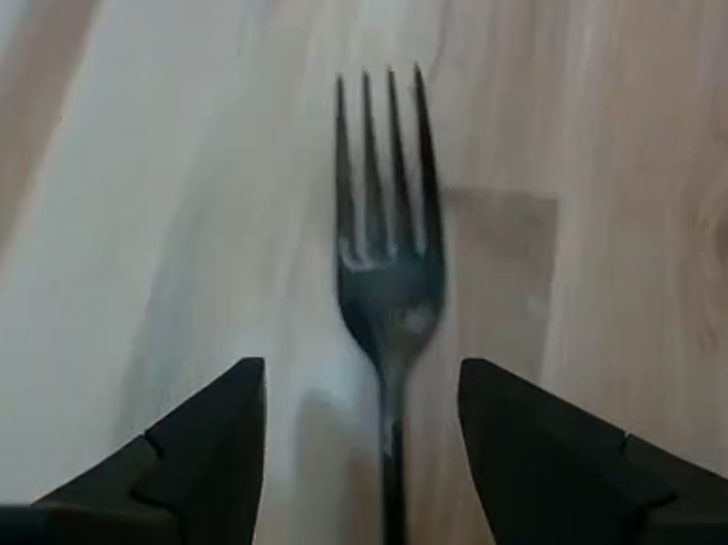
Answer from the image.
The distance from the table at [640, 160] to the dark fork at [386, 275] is 6.1 cm.
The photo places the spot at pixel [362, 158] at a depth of 14.9 cm.
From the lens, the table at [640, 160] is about 14.0 cm away.
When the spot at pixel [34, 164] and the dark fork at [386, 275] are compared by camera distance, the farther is the spot at pixel [34, 164].
